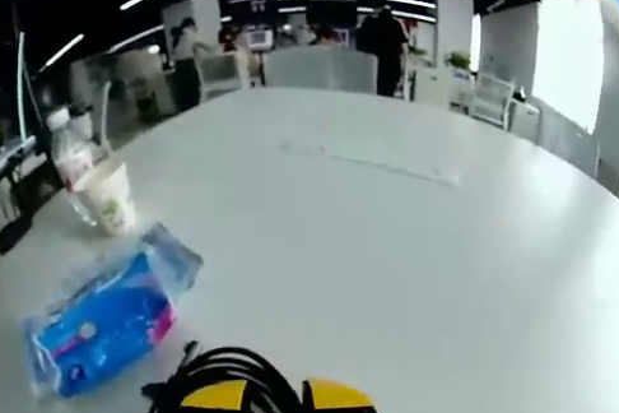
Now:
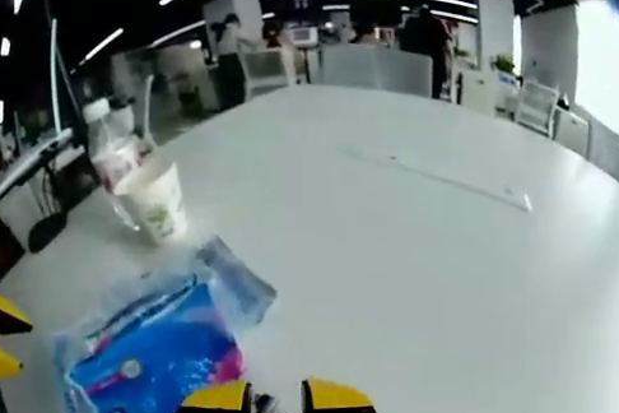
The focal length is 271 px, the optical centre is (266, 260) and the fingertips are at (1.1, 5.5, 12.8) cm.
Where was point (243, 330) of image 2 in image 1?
[178, 294]
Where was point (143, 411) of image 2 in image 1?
[96, 364]
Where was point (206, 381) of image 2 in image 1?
[146, 336]
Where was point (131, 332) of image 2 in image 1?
[87, 301]
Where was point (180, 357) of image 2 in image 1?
[125, 317]
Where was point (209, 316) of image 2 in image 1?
[147, 281]
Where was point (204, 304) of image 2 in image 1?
[143, 270]
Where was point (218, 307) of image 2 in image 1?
[156, 275]
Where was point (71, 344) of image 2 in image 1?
[38, 322]
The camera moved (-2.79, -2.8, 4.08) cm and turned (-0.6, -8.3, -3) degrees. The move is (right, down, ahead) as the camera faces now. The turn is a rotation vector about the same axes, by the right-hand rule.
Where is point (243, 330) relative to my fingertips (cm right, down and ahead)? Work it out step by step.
Same point in image 1: (178, 294)
Lens distortion: small
Corrected for the turn = (178, 294) rotated by (0.6, 8.3, 3) degrees = (218, 286)
Disparity in y = 286 - 330 = -44 px
Pixels from centre = 286 - 260 = 26 px
Depth = (focal length × move down - pixels from centre × move ahead) / disparity = (271 × (-2.8) - 26 × 4.08) / (-44) = (-758.8 - 106.08) / (-44) = -864.88 / (-44) = 19.7 cm
Right of the camera ≈ -1.7 cm
Down from the camera ≈ 5.3 cm
From the fingertips = (right, down, depth) - fingertips = (-1.7, 5.3, 19.7) - (1.1, 5.5, 12.8) = (-2.8, -0.2, 6.9) cm
If I closed now, would that point be between the fingertips? no
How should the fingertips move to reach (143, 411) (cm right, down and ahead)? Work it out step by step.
Same point in image 1: (96, 364)
Lens distortion: too large to triangulate
Depth ≈ 14.6 cm
Right of the camera ≈ -8.2 cm
Down from the camera ≈ 10.0 cm
From the fingertips = (right, down, depth) - fingertips = (-8.2, 10.0, 14.6) - (1.1, 5.5, 12.8) = (-9.3, 4.5, 1.8) cm
If I closed now, would that point be between the fingertips? no
